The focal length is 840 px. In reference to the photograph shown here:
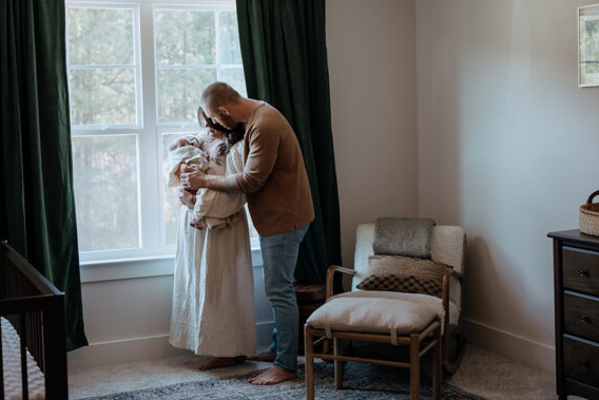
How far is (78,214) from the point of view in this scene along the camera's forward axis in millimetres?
4610

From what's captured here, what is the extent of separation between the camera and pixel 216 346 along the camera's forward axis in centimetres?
439

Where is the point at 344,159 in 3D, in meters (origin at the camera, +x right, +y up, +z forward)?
(0.27, 0.25, 5.23)

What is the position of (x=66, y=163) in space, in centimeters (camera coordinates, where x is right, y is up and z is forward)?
(-122, 19, 431)

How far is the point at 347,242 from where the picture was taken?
5280 millimetres

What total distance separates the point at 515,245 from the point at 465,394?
954mm

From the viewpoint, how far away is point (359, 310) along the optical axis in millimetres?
3846

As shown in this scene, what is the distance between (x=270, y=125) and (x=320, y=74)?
933mm

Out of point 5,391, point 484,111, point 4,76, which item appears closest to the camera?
point 5,391

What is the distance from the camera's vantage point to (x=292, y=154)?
14.0 feet

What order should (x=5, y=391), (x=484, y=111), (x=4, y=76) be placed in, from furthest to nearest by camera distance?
1. (x=484, y=111)
2. (x=4, y=76)
3. (x=5, y=391)

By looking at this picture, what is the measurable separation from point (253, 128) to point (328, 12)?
1287mm

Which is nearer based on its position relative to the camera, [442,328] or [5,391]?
[5,391]

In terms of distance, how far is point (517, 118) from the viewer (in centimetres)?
461

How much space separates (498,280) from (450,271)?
1.55 feet

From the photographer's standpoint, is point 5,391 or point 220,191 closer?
point 5,391

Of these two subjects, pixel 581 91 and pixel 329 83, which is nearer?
pixel 581 91

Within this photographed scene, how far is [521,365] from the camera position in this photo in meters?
4.63

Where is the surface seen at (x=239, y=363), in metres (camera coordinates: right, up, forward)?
(-0.33, -0.89, 4.62)

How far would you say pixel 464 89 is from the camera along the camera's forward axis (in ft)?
16.4

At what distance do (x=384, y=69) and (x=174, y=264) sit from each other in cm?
181

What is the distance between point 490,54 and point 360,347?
70.9 inches

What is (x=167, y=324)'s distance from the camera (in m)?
4.78
